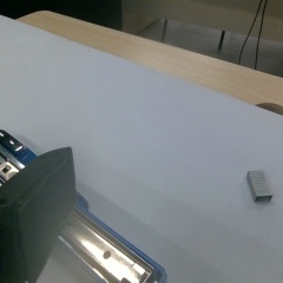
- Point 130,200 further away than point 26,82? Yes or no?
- No.
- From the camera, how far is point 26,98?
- About 31 cm.
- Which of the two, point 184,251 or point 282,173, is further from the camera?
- Point 282,173.
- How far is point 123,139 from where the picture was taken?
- About 25 cm.
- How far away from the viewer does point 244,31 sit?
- About 125 cm.
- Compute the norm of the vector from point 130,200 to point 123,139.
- About 7 cm.
